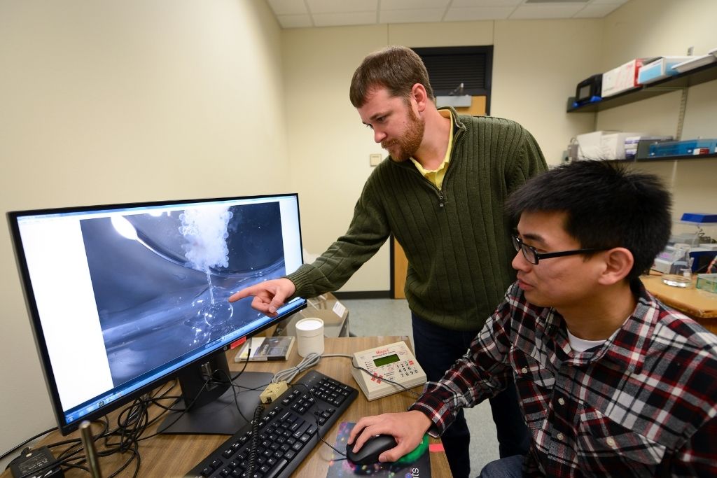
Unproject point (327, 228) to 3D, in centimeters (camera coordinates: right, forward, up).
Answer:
(-36, 369, 12)

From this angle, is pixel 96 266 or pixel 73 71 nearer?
pixel 96 266

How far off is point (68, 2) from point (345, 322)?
1800 millimetres

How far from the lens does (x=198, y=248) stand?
2.46ft

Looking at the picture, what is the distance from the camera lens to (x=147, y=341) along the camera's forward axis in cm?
66

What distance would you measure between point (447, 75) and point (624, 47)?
1620 millimetres

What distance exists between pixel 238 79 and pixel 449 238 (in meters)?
1.71

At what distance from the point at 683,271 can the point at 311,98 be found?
3360 mm

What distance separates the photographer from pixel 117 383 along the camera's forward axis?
2.01 ft

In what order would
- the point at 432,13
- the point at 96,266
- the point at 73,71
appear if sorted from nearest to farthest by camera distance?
the point at 96,266 < the point at 73,71 < the point at 432,13

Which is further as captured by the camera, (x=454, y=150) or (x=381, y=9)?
(x=381, y=9)

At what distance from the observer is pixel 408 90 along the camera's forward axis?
1090mm

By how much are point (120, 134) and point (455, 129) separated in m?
1.13

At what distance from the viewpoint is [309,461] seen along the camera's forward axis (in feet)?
2.21

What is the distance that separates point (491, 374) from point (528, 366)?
11 centimetres

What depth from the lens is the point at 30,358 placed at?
2.46 ft

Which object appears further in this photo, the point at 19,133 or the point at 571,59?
the point at 571,59

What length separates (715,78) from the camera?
2230 mm

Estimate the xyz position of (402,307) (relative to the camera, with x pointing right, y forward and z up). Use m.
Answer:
(0.48, 3.54, -0.76)

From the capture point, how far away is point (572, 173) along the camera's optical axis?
27.1 inches

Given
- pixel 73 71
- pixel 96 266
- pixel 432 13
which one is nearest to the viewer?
pixel 96 266

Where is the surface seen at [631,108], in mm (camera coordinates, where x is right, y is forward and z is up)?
(2563, 3014, 1231)

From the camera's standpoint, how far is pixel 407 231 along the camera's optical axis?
121 centimetres
